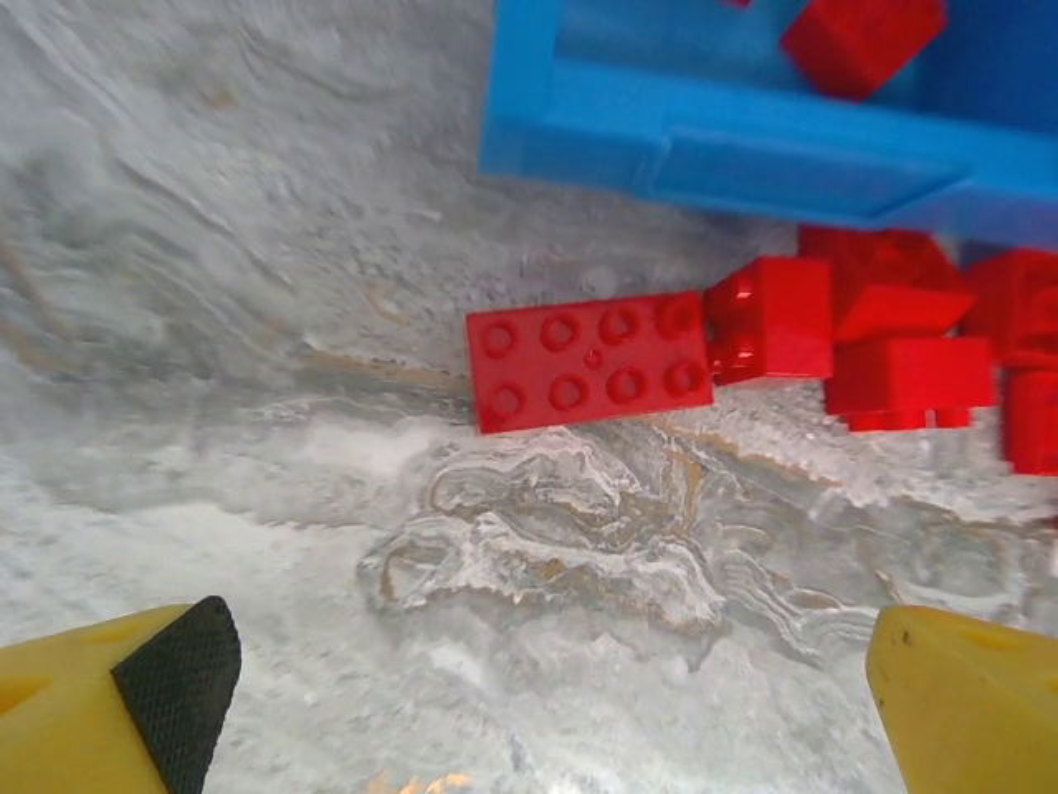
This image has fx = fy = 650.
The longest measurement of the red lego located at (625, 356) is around 6.3 cm.
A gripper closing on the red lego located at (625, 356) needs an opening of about 3.1 cm.
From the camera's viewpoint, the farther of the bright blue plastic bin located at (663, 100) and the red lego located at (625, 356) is the red lego.
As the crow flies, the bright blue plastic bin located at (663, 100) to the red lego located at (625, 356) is 6.3 cm.
